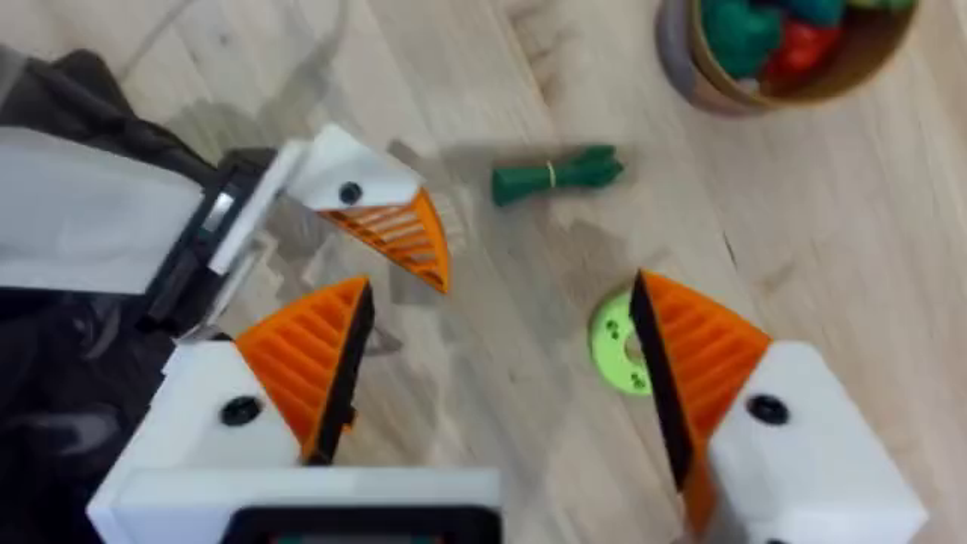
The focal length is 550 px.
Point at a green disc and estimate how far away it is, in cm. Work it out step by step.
Position in the image: (614, 340)
Endpoints: (606, 299), (625, 392)
Apparent size = √((625 − 606)² + (392 − 299)²) = 95 px
Physical size ≈ 7.9 cm
Distance = focal length × physical size ÷ apparent size = 550 × 7.9 ÷ 95 = 45.7 cm
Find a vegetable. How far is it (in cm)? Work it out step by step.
Position in the image: (558, 176)
Endpoints: (491, 186), (619, 163)
Apparent size = √((619 − 491)² + (186 − 163)²) = 130 px
Physical size ≈ 9.9 cm
Distance = focal length × physical size ÷ apparent size = 550 × 9.9 ÷ 130 = 41.9 cm
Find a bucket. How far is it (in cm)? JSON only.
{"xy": [778, 44], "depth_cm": 37.2}
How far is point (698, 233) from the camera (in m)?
0.459
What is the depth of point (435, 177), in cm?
44.2
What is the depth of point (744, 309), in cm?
47.4
